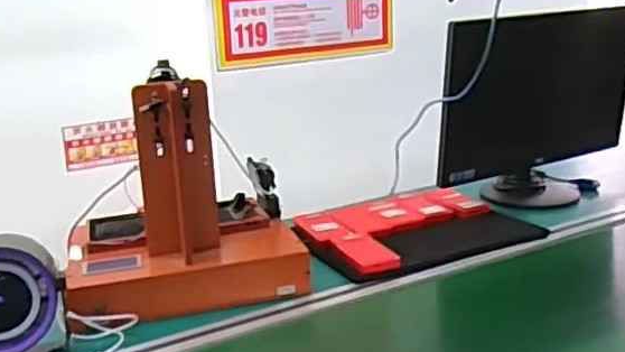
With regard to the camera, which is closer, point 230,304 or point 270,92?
point 230,304

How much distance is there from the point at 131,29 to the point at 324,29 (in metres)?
1.03

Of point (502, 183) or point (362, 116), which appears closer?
point (502, 183)

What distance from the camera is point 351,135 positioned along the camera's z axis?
2.18 metres

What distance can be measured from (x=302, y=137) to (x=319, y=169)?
0.13 m

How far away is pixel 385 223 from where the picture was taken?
1062 millimetres

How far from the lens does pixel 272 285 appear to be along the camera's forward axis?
2.942 feet

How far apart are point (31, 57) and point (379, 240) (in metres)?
1.94

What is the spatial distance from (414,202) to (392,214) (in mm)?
75

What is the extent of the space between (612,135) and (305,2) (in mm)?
969

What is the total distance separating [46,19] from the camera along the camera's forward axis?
8.045 ft

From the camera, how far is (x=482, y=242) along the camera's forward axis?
103.9 centimetres

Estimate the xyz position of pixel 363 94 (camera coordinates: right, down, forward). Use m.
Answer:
(0.157, -0.258, 2.150)

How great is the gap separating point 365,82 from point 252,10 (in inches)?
18.24

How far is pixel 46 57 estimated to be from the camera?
99.40 inches

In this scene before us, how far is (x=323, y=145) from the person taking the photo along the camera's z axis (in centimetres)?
213.9

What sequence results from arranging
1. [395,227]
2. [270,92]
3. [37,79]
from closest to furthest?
[395,227], [270,92], [37,79]

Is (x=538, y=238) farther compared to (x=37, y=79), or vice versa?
(x=37, y=79)

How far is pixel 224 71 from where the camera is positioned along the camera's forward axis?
1.89 meters

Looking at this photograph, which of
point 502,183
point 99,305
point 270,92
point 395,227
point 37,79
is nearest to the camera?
point 99,305

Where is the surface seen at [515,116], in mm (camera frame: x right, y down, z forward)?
(360, -108, 1240)

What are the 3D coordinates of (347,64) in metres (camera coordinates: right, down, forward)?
(0.106, -0.345, 2.094)

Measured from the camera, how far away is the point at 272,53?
1952 millimetres
